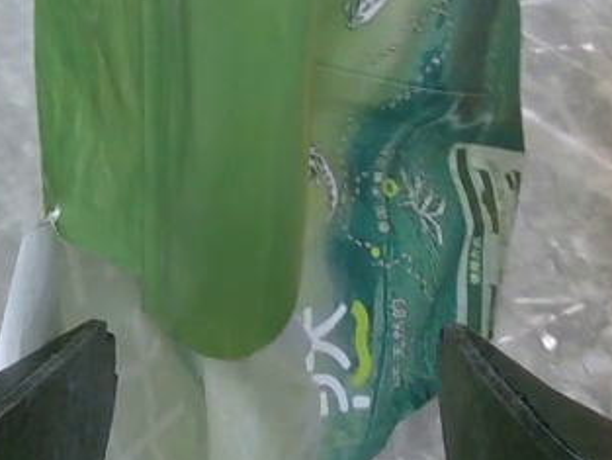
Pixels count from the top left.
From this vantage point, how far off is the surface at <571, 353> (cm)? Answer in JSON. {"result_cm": 33.5}
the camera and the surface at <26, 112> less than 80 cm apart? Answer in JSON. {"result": true}
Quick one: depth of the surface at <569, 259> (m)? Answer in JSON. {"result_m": 0.334}
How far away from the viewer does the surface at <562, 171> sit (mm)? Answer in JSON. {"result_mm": 334}
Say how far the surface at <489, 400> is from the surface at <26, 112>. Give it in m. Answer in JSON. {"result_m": 0.303}
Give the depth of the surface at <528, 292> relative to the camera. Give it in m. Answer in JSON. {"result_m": 0.336}
